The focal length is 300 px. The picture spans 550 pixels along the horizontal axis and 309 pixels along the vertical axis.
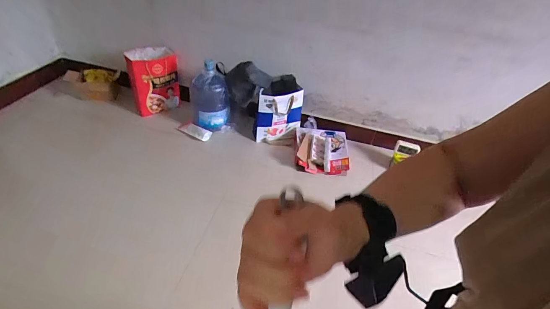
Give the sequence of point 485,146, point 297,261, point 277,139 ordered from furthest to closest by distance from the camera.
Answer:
point 277,139 > point 485,146 > point 297,261

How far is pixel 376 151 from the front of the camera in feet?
6.365

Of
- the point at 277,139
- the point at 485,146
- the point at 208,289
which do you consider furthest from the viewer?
the point at 277,139

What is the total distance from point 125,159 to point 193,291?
782 millimetres

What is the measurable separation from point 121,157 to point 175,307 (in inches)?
32.31

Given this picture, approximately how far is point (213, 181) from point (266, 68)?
968 mm

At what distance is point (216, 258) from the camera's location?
152.4 centimetres

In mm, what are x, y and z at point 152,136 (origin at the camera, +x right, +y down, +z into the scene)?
(-725, -105, 1786)

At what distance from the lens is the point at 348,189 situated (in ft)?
6.253

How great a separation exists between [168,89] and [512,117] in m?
1.865

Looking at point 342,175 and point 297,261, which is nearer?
point 297,261

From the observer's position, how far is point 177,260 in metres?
1.485

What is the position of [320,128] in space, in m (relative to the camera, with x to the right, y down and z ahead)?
(0.298, -0.173, 1.996)

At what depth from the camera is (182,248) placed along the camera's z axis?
4.946 ft

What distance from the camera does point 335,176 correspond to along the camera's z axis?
1834mm

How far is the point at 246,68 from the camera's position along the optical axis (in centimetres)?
163.8

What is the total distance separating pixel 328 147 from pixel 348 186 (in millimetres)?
284

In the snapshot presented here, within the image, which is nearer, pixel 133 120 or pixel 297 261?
pixel 297 261

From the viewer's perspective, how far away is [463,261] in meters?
0.319

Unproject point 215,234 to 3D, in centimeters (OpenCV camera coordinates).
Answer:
(-30.7, 41.0, 155.3)

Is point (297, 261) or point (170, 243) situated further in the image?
point (170, 243)

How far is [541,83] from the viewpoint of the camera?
1711 millimetres

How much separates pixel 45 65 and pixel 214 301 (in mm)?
1825
